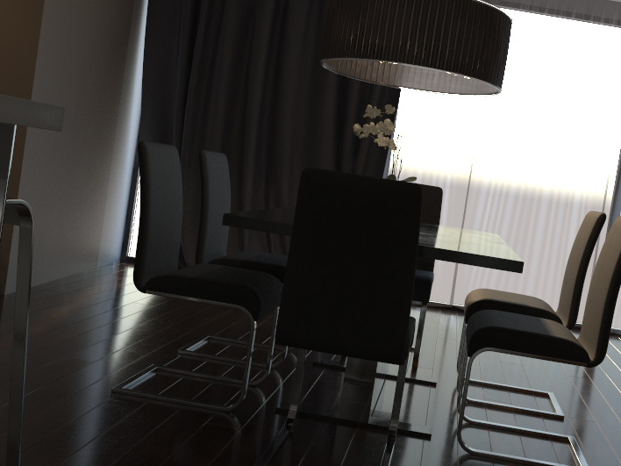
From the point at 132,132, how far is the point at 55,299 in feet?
6.25

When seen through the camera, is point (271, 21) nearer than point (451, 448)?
No

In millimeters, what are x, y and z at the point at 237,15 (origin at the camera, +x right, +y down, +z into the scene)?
(-540, -1631, 5858)

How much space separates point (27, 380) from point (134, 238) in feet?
10.9

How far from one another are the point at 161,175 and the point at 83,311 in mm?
1555

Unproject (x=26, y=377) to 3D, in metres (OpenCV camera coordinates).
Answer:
(-1.07, 0.55, 3.14)

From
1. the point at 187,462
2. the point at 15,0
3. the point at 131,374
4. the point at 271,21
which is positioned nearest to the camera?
the point at 187,462

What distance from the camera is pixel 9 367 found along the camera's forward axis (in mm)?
3244

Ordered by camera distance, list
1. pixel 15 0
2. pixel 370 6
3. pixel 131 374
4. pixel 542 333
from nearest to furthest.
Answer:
1. pixel 542 333
2. pixel 370 6
3. pixel 131 374
4. pixel 15 0

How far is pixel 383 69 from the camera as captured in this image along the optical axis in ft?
10.7

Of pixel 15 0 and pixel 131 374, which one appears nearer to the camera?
pixel 131 374

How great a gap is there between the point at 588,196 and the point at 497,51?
3.25 meters

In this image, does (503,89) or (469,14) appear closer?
(469,14)

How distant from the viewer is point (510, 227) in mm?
5958

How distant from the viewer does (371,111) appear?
307cm

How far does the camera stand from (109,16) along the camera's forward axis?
5314 millimetres

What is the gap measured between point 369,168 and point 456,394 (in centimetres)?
265

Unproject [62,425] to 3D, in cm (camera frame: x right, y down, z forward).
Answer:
(-81, 63, 269)

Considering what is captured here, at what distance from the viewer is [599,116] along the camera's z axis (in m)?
5.87

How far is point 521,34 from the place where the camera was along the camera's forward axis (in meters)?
5.83

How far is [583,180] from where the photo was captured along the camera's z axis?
19.2 feet

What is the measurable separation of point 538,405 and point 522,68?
125 inches

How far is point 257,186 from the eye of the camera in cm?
597
